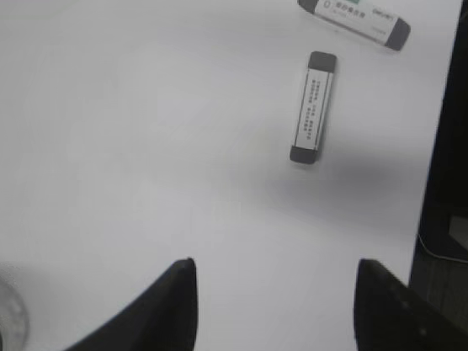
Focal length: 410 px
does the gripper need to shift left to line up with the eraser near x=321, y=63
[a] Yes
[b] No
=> b
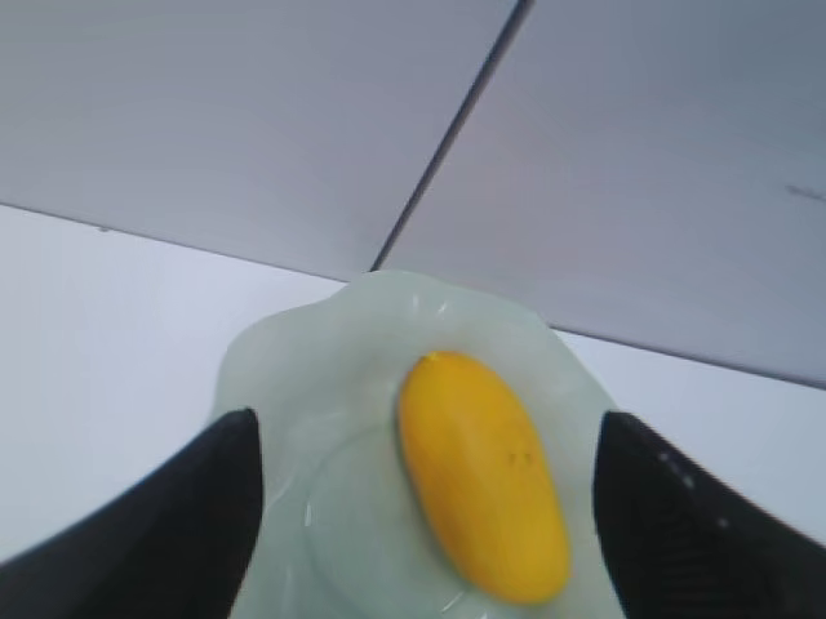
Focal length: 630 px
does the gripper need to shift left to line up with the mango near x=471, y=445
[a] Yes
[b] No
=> b
